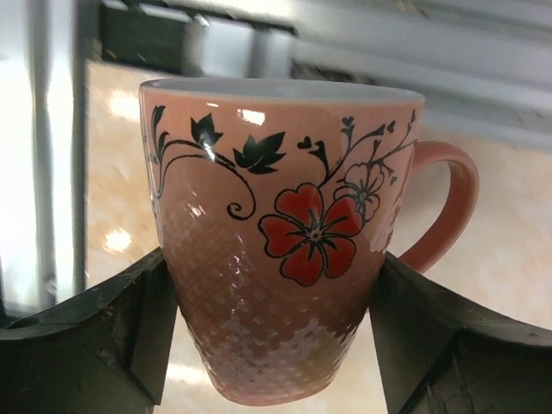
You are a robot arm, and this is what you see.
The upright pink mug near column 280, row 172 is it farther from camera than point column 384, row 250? No.
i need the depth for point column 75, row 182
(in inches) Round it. About 7 inches from the camera.
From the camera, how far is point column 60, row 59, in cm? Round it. Roughly 16 centimetres from the viewpoint.
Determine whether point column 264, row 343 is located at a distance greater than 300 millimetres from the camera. No.
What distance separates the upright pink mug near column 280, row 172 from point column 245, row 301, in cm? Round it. ~4 centimetres
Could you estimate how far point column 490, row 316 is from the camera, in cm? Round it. 8 centimetres.
